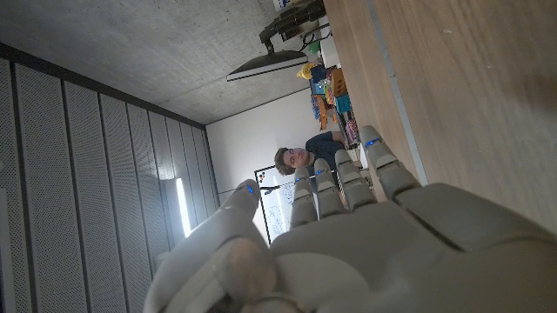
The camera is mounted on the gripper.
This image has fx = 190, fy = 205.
**Checking: how far is the surface at (175, 141) from my camera right now? I need it in cm. Round it.**
About 202 centimetres

**how far away is the surface at (83, 252) from the camera in this shot
I need it in cm. Round it.**
About 110 centimetres

**How far from the camera would you say the surface at (446, 29) is? I need it in cm. Round it.**
About 14 centimetres

**Which of the two, the surface at (56, 239) or the surface at (431, 96), is further from the camera?**
The surface at (56, 239)

**Tell me how far into the scene the surface at (372, 59) sits, measured from the camera. I need it in cm. Round it.**
About 29 centimetres

**how far is it the surface at (372, 59) to the surface at (175, 141)
I need it in cm. Round it.**
About 212 centimetres

**If I'm looking through this camera, how far away is the surface at (107, 118)? I need it in cm. Round it.**
About 140 centimetres

